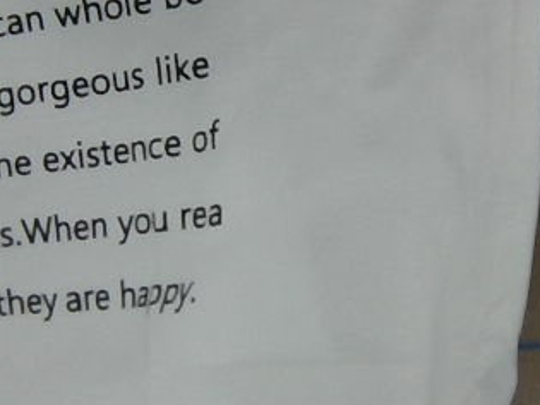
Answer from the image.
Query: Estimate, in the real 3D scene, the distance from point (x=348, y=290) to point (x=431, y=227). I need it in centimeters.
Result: About 3.0 cm
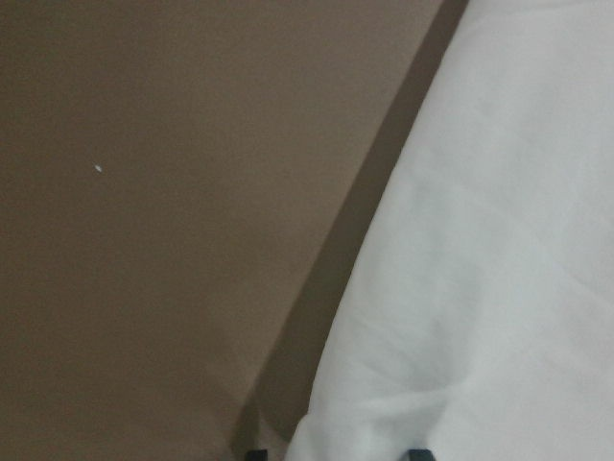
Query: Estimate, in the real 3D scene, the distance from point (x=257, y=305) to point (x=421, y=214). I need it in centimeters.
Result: About 6.7 cm
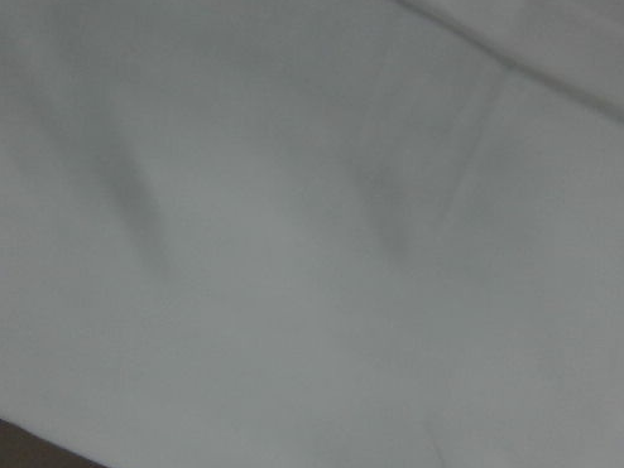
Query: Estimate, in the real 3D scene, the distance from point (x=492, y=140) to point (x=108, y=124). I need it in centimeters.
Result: About 14.6 cm
